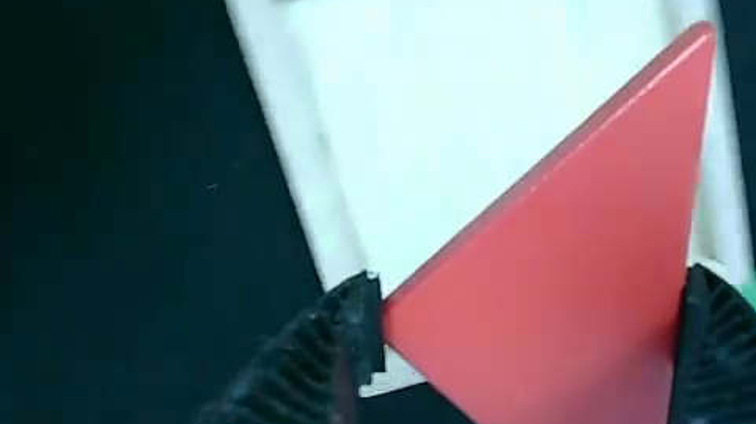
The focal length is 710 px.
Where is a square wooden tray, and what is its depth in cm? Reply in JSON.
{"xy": [289, 99], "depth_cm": 18.5}
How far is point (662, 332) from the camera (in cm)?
13.0
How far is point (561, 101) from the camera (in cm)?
20.1
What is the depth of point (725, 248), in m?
0.220
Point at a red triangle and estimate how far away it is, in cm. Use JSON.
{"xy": [569, 368], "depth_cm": 13.0}
